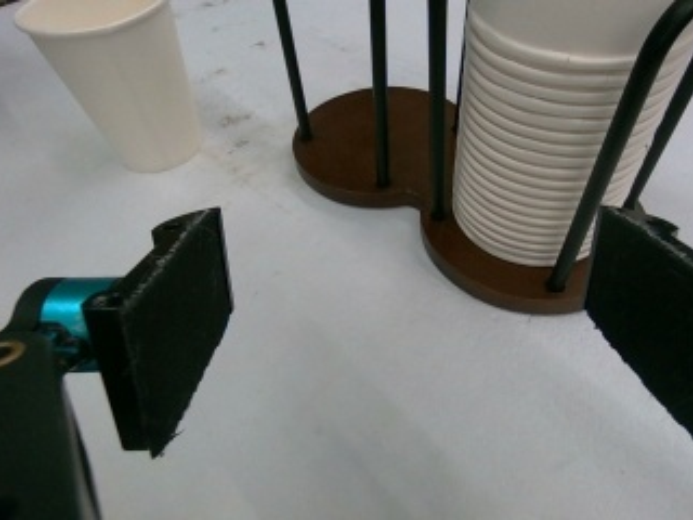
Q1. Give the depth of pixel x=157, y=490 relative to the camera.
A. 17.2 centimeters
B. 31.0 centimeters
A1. A

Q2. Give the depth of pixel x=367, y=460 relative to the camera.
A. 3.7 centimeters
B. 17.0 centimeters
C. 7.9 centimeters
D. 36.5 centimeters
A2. B

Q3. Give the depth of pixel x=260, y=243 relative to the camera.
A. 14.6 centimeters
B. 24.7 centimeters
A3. B

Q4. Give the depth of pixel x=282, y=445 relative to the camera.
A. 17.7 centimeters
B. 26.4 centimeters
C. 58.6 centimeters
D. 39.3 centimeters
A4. A

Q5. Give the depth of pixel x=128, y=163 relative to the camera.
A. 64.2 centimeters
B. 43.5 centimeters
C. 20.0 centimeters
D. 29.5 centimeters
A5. D

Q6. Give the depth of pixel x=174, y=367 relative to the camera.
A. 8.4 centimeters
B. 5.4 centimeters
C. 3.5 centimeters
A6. A

